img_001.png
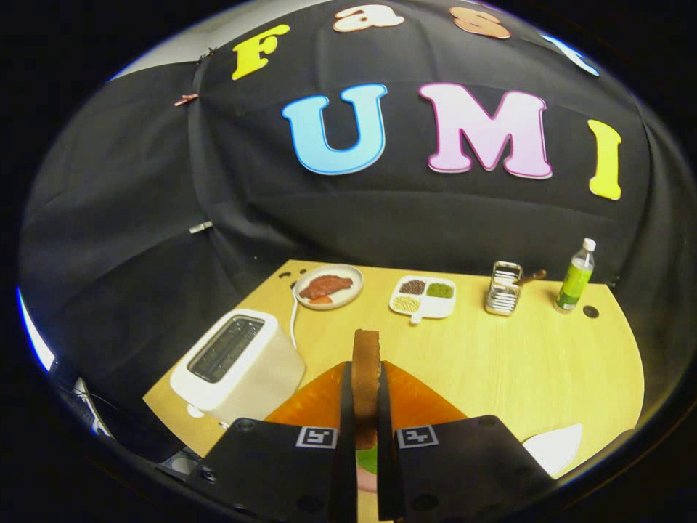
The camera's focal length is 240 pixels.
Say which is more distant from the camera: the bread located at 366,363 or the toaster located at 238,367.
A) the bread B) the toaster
B

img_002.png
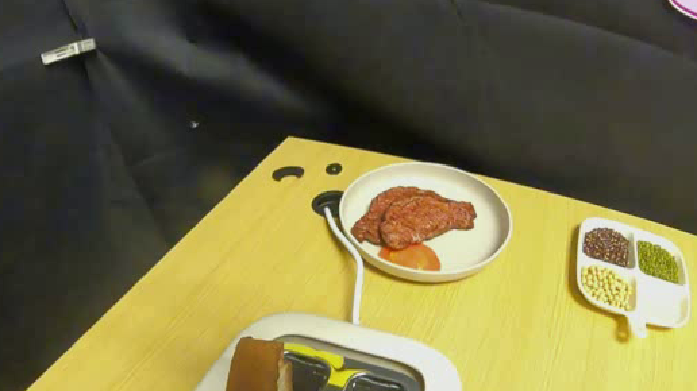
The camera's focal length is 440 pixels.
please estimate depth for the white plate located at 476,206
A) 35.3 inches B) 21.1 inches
B

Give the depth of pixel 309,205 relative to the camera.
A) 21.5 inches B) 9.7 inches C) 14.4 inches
A

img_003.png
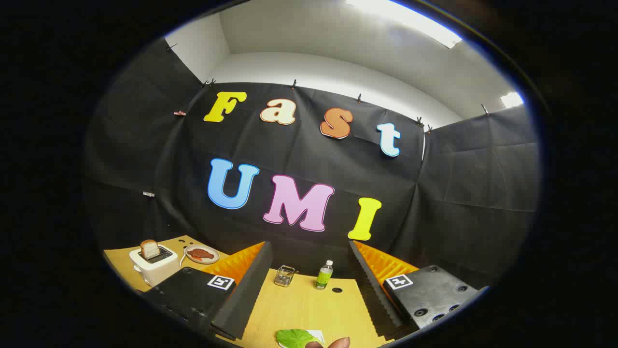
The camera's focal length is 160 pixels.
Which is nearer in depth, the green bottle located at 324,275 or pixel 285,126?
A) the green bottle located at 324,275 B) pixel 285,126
A

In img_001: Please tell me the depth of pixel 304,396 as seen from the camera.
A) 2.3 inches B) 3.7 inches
B

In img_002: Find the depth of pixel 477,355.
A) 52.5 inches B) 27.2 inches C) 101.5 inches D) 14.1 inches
D

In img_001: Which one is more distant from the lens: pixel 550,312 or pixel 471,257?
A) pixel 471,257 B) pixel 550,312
A

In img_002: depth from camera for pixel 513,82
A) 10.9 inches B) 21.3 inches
B

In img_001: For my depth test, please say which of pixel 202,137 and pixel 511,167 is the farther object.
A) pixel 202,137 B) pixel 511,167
A

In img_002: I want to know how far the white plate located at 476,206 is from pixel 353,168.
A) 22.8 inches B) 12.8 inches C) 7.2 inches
C

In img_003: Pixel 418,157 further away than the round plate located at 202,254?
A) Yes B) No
A

